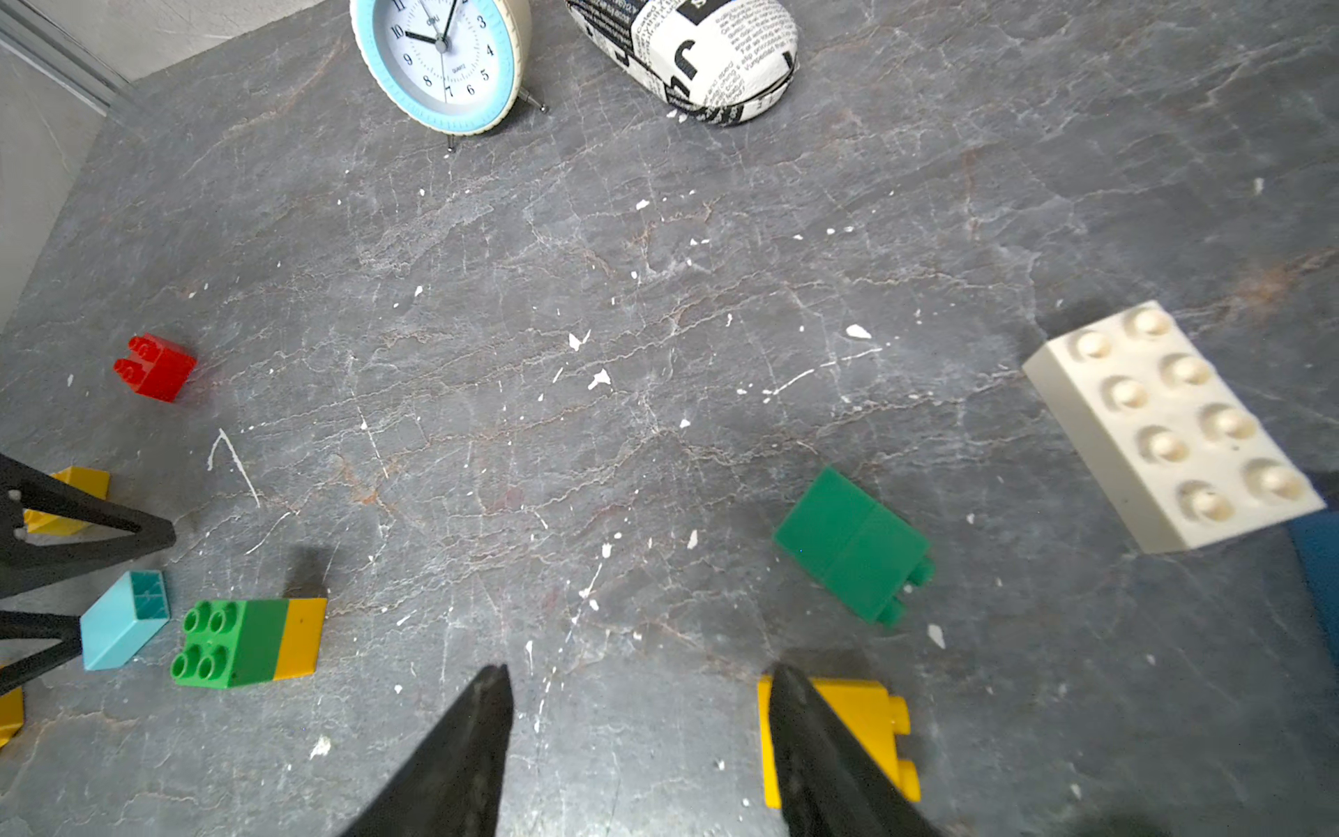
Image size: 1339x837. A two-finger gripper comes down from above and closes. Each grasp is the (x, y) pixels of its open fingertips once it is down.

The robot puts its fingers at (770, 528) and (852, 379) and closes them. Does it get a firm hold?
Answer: No

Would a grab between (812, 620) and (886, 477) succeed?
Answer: Yes

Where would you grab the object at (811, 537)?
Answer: [[802, 611], [899, 486]]

